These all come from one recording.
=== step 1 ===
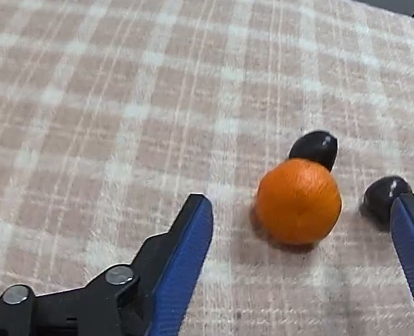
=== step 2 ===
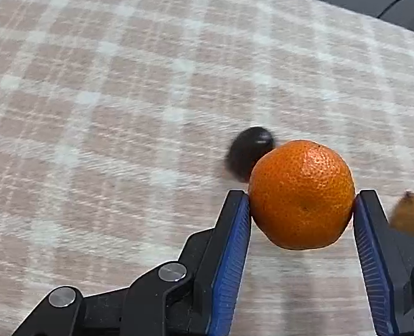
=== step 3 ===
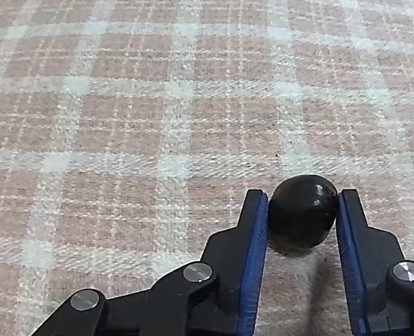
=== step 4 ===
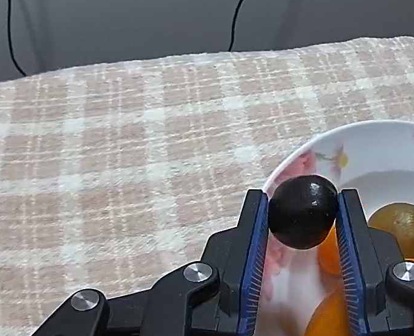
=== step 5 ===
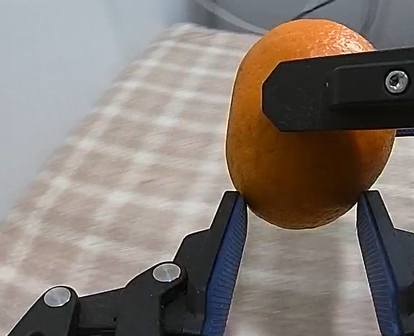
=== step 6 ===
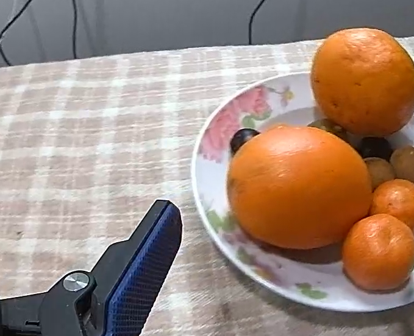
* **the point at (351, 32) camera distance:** 20.3 centimeters
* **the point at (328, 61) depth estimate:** 20.6 centimeters
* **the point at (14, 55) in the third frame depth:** 16.9 centimeters
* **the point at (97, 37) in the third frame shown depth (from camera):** 17.6 centimeters
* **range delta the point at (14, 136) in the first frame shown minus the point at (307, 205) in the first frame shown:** 2.7 centimeters
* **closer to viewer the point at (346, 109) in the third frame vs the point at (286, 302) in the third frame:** the point at (286, 302) in the third frame
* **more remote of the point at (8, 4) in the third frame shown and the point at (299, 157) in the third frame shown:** the point at (8, 4) in the third frame shown
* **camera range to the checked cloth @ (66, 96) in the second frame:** 19.0 centimeters
